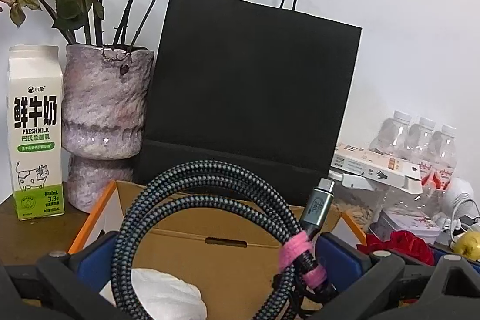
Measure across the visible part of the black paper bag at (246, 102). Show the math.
True span ≈ 24.6 cm
Opposite edges: (151, 83), (341, 122)
Span in pixels = √((341 − 151)² + (122 − 83)²) = 194 px
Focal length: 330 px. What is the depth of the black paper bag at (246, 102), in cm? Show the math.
Depth = focal length × true span ÷ span in pixels = 330 × 24.6 ÷ 194 = 41.8 cm
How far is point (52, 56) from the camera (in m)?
0.37
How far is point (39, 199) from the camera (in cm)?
39.0
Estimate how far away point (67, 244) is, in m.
0.36
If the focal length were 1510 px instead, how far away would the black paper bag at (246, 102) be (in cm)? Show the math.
Depth = focal length × true span ÷ span in pixels = 1510 × 24.6 ÷ 194 = 191.5 cm
